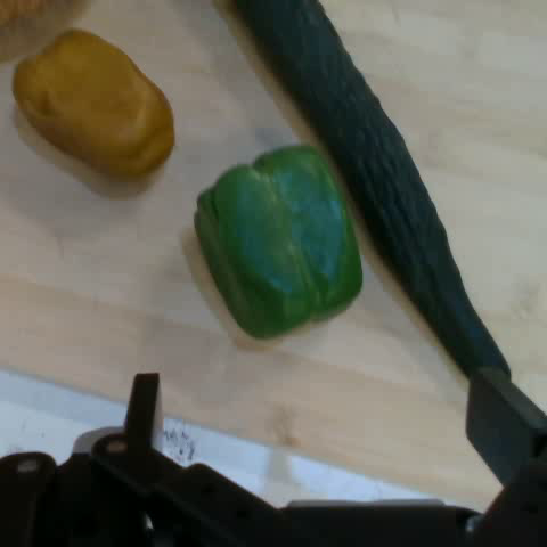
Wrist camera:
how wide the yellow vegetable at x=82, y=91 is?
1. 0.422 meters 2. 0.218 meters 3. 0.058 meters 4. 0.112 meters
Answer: 3
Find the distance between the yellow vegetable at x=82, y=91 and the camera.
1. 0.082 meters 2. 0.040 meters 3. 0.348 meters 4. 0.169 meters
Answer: 3
